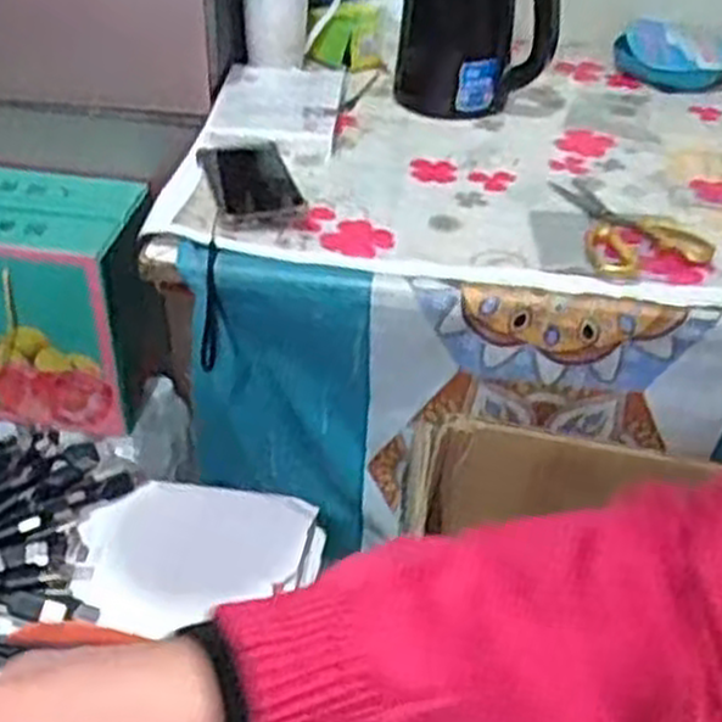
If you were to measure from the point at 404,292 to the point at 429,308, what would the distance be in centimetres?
2.5

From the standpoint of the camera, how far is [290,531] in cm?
61.3

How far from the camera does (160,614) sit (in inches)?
22.27

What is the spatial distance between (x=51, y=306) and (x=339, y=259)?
340 millimetres

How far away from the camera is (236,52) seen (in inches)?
44.84

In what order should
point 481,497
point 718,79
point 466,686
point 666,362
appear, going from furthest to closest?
point 718,79
point 481,497
point 666,362
point 466,686

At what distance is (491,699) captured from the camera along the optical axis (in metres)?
0.328

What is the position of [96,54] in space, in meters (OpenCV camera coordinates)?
(-0.273, -0.312, 1.041)

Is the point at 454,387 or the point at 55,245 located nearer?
the point at 454,387

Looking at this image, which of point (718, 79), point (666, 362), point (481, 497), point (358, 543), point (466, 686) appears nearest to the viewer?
point (466, 686)

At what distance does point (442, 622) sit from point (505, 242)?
593 mm

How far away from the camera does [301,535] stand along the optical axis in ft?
2.005

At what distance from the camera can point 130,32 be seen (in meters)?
1.022

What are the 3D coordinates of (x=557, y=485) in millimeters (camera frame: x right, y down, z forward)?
(183, 118, 911)

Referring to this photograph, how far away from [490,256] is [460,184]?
5.54 inches

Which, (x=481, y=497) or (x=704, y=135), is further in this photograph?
(x=704, y=135)

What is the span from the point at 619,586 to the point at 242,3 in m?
0.934

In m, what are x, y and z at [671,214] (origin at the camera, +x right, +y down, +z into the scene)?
(0.289, -0.134, 0.933)

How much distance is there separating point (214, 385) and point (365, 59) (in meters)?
0.471

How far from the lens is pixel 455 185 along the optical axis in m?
0.977

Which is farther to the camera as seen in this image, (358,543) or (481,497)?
(358,543)

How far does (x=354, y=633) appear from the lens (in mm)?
322

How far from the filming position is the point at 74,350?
104.8 centimetres
